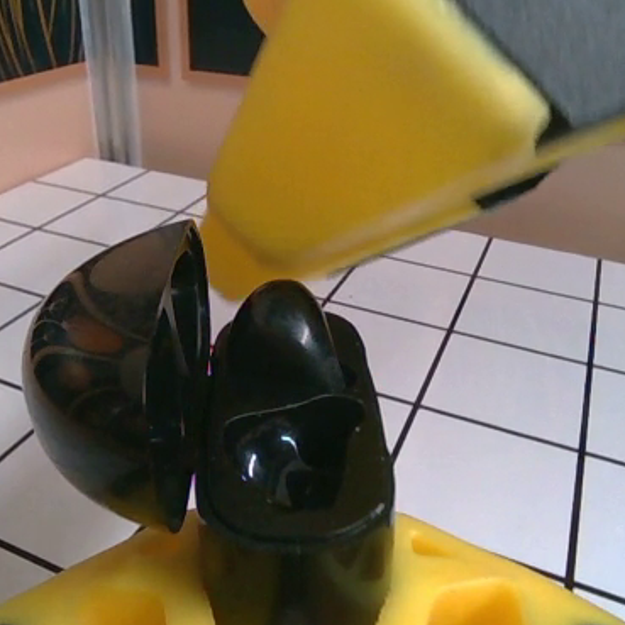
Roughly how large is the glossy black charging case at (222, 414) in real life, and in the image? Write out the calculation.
Actual size ≈ 4.6 cm
Edges: (80, 268), (389, 587)
Apparent size = sqrt((389 - 80)^2 + (587 - 268)^2) = 444 px
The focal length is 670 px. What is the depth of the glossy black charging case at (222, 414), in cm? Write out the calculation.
Distance = focal length * actual size / apparent size = 670 * 4.6 / 444 = 6.9 cm
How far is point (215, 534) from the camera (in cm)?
6.2
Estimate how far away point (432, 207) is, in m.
0.077
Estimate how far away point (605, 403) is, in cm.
43.5
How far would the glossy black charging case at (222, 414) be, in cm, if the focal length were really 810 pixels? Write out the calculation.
Distance = focal length * actual size / apparent size = 810 * 4.6 / 444 = 8.4 cm
